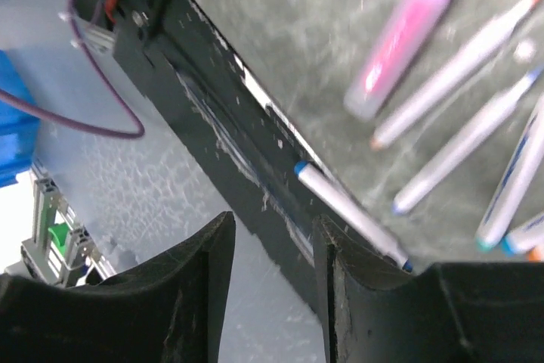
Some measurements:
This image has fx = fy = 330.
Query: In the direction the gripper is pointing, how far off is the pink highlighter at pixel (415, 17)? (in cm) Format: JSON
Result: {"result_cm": 9.5}
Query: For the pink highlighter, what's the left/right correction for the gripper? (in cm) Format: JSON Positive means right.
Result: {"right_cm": 7.4}
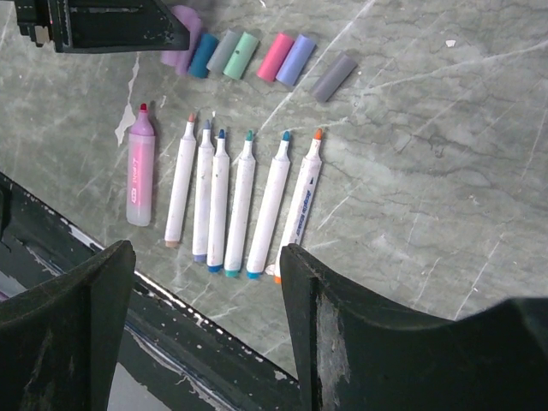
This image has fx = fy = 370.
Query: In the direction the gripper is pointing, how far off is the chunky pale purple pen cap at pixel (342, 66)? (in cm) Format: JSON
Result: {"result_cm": 12.5}
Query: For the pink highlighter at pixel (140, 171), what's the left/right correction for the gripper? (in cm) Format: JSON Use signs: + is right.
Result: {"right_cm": -6.2}
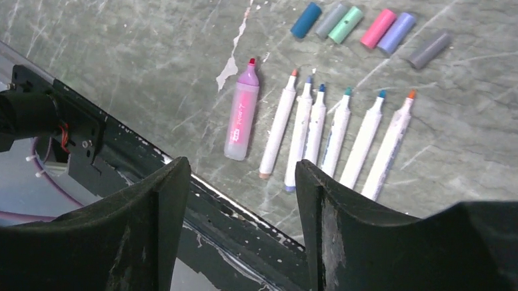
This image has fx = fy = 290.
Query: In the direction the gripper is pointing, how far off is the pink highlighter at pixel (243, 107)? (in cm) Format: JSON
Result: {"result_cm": 11.4}
